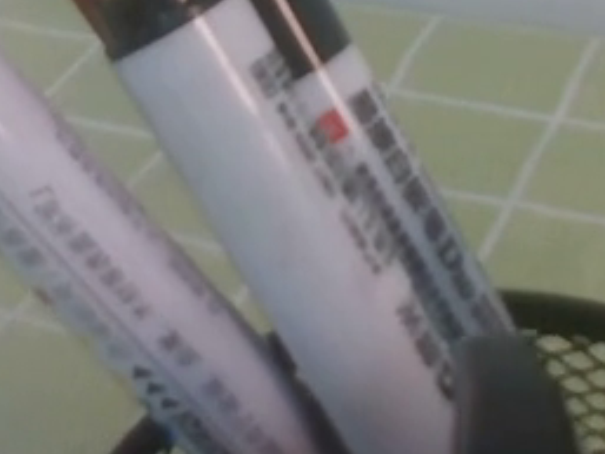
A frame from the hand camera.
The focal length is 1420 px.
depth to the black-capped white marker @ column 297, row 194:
5.6 inches
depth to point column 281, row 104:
5.6 inches
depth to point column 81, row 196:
5.6 inches
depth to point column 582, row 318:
7.0 inches
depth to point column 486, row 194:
14.5 inches
